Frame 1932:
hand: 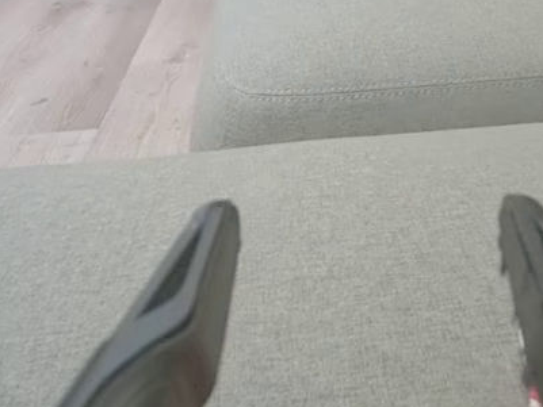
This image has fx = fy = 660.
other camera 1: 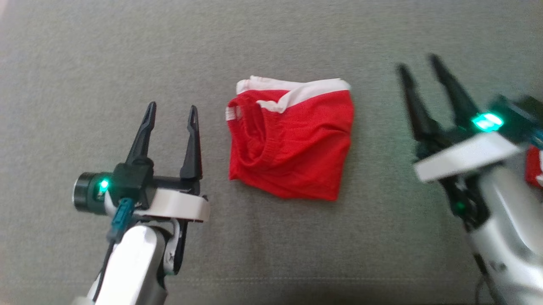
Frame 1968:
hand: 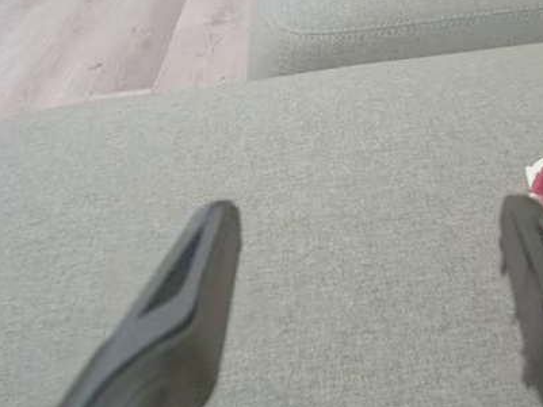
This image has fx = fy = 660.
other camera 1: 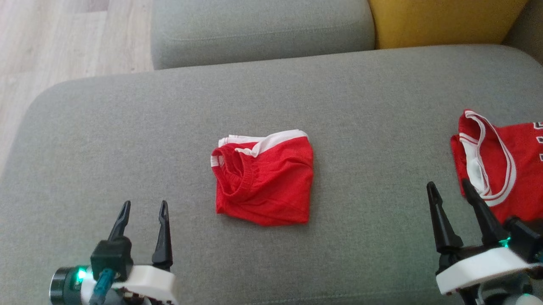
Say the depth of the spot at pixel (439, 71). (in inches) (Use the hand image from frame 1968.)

17.8 inches

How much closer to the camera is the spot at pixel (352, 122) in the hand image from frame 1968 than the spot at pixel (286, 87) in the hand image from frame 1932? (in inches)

6.7 inches

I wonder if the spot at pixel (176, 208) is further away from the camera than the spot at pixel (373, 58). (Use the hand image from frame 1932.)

Nope

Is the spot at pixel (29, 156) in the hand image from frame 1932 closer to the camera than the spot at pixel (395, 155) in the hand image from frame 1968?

Nope

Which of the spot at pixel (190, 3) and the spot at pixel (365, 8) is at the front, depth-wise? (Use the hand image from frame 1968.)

The spot at pixel (365, 8)

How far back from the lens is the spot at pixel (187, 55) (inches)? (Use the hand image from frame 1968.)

58.2 inches

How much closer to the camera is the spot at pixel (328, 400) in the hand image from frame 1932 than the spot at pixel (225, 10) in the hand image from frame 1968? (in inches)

57.3 inches

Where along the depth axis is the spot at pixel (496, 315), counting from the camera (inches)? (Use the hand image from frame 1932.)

10.0 inches

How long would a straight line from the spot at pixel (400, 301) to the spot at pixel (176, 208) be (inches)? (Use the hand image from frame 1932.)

5.6 inches

